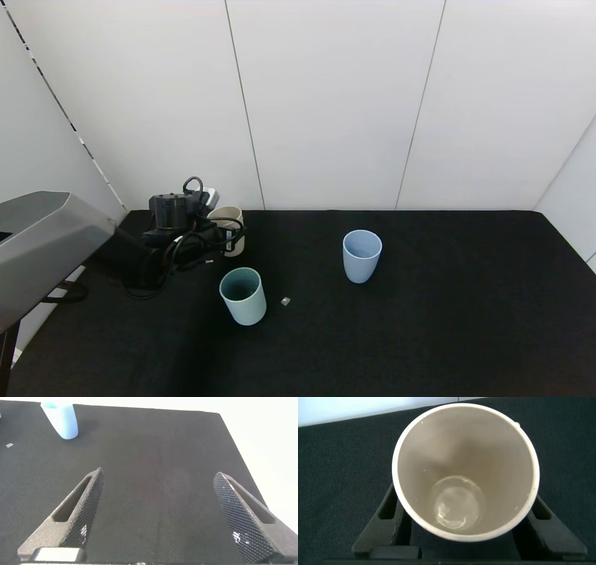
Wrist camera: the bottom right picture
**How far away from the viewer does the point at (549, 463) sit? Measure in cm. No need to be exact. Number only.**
18

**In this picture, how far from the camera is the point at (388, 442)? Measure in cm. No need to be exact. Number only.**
20

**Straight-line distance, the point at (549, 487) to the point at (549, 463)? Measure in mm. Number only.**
30

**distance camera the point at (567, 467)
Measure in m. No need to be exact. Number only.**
0.18

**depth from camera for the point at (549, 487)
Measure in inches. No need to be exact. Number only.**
7

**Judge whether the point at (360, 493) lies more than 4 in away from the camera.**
yes

